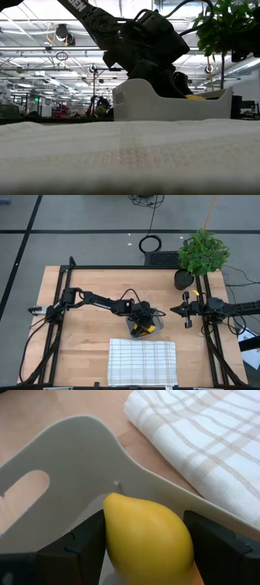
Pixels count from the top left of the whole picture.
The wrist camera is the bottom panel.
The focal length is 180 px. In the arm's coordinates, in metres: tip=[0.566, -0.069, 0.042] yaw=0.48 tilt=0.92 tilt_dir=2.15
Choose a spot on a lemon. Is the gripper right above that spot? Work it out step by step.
Lemon: pixel (147, 539)
Spot straight below the gripper: (149, 519)
Offset right in the picture ≈ 0.000 m
Offset up in the picture ≈ -0.020 m
Picture right, in the arm's axes = (cos(yaw), sin(yaw)) = (cos(0.48), sin(0.48)) = (0.887, 0.462)
Picture up, in the arm's axes = (-sin(yaw), cos(yaw)) = (-0.462, 0.887)
Move = offset right × picture right + offset up × picture up = 0.000 × (0.887, 0.462) + (-0.020) × (-0.462, 0.887) = (0.009, -0.018) m
Goal = tip + move = (0.566, -0.069) + (0.009, -0.018) = (0.575, -0.087) m
Length of the move = √(0.009² + (-0.018)²) = 0.02012 m
Lined up (within 0.02 m)? 0.02012 ≥ 0.02, so no
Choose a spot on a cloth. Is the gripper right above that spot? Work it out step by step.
Cloth: pixel (229, 450)
Spot straight below the gripper: (149, 519)
Offset right in the picture ≈ 0.068 m
Offset up in the picture ≈ 0.059 m
Picture right, in the arm's axes = (cos(yaw), sin(yaw)) = (cos(0.48), sin(0.48)) = (0.887, 0.462)
Picture up, in the arm's axes = (-sin(yaw), cos(yaw)) = (-0.462, 0.887)
Move = offset right × picture right + offset up × picture up = 0.068 × (0.887, 0.462) + 0.059 × (-0.462, 0.887) = (0.033, 0.084) m
Goal = tip + move = (0.566, -0.069) + (0.033, 0.084) = (0.599, 0.015) m
Length of the move = √(0.033² + 0.084²) = 0.090 m
Lined up (within 0.02 m)? 0.090 ≥ 0.02, so no
